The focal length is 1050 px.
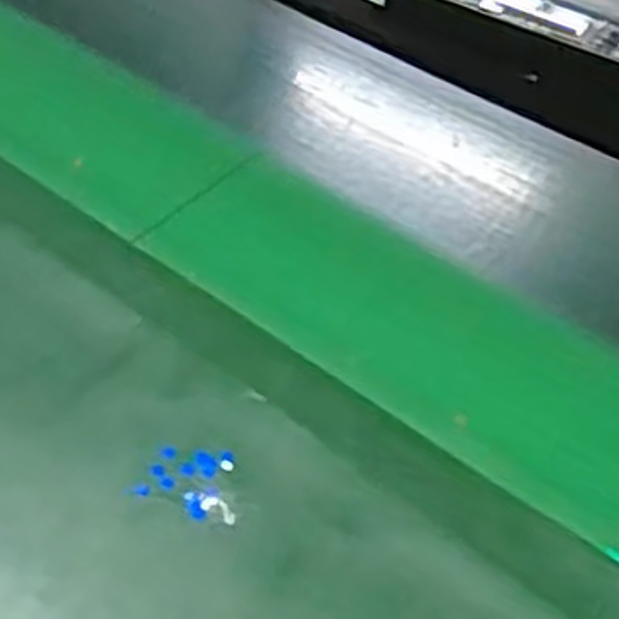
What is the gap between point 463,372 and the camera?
1.980 feet

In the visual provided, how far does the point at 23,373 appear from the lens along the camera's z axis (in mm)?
568

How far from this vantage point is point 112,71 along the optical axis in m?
0.790

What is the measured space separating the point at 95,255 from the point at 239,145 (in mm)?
154

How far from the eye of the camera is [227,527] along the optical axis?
528mm

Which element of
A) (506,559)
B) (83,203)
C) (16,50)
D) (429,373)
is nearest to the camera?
(506,559)

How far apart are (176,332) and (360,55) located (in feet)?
1.062

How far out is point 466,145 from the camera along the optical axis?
747mm

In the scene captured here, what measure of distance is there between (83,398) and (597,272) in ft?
1.103

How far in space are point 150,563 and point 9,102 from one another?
0.388 metres

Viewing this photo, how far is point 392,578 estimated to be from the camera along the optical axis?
51.0 centimetres

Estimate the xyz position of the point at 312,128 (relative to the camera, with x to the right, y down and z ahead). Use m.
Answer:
(0.002, -0.132, 0.750)

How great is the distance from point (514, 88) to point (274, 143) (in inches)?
8.02

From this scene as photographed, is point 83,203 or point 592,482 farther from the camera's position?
point 83,203

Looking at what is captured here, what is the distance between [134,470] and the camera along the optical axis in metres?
0.541

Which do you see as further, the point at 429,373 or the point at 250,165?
the point at 250,165

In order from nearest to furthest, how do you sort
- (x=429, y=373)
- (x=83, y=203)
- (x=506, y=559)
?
(x=506, y=559), (x=429, y=373), (x=83, y=203)

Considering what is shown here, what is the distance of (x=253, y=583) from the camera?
1.671ft

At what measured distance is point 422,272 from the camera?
2.172ft

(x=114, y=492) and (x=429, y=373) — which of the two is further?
(x=429, y=373)

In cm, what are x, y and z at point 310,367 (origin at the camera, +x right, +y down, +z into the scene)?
(0.0, 3.1, 59.1)

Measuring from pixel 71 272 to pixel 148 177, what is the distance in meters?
0.109

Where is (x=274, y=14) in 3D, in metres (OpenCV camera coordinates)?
(-0.029, -0.240, 0.830)
